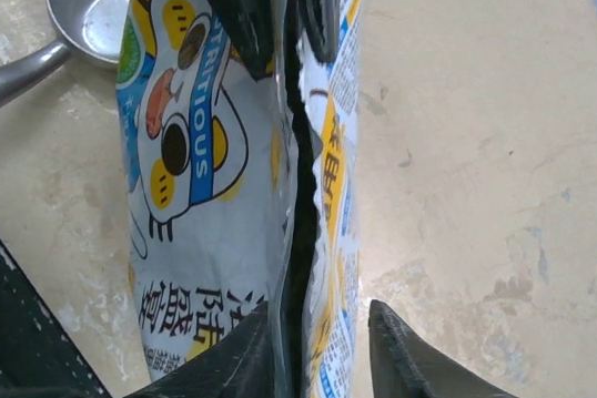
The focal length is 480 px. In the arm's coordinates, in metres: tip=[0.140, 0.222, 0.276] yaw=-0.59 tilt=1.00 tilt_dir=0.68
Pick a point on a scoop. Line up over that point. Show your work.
Scoop: pixel (85, 2)
Spot straight below the gripper: (187, 320)
Offset right in the picture ≈ -0.087 m
Offset up in the picture ≈ 0.239 m
Picture right, in the arm's axes = (cos(yaw), sin(yaw)) = (cos(-0.59), sin(-0.59)) = (0.831, -0.556)
Picture up, in the arm's axes = (-sin(yaw), cos(yaw)) = (0.556, 0.831)
Move = offset right × picture right + offset up × picture up = -0.087 × (0.831, -0.556) + 0.239 × (0.556, 0.831) = (0.061, 0.247) m
New position = tip + move = (0.140, 0.222) + (0.061, 0.247) = (0.201, 0.469) m
Length of the move = √(0.061² + 0.247²) = 0.254 m
Lined up already (within 0.02 m)? 0.254 ≥ 0.02, so no
